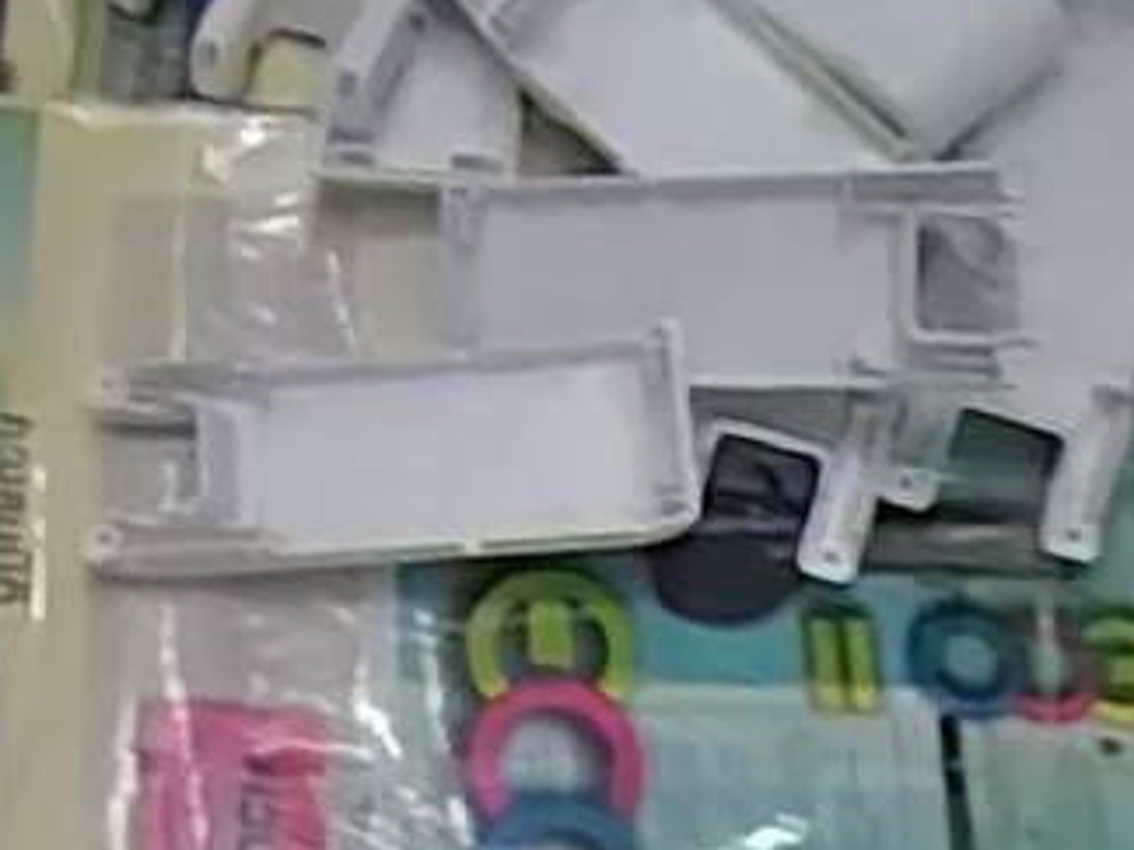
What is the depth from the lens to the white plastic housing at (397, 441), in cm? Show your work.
Opposite edges: (99, 522), (703, 476)
Real size across the line of sight ≈ 10.8 cm
Size in the image = sqrt((703 - 99)^2 + (522 - 476)^2) = 606 px
Focal length ≈ 2250 px
Distance = focal length * real size / size in the image = 2250 * 10.8 / 606 = 40.1 cm
